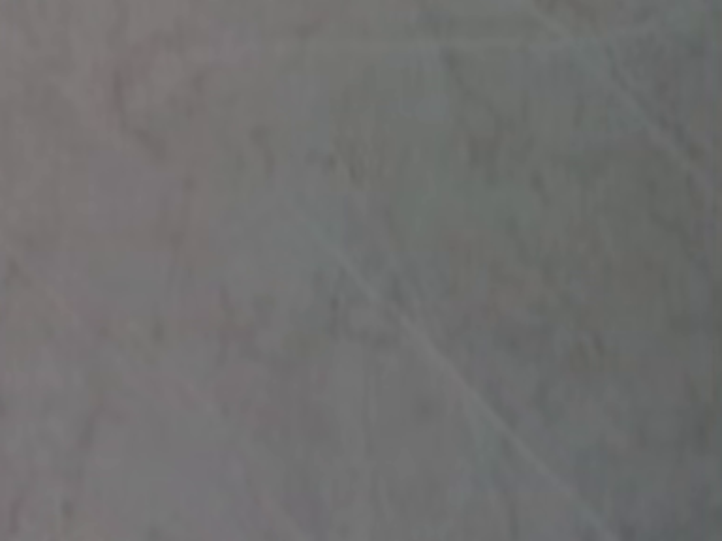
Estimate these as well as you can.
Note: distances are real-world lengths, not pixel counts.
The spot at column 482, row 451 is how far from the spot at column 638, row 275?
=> 11.2cm
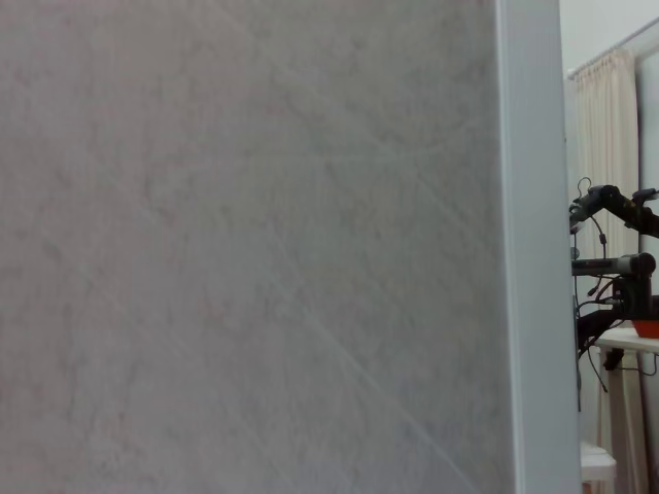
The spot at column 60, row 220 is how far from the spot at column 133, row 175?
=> 6.8cm
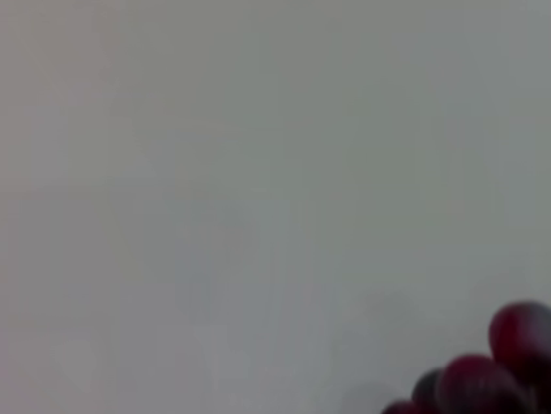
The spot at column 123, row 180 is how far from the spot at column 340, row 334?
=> 10.4cm
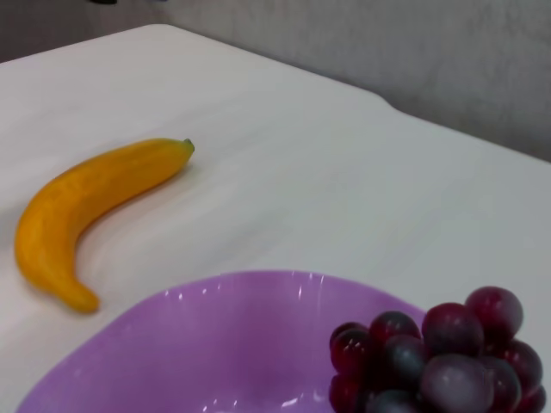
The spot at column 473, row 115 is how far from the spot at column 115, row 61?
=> 44.2cm
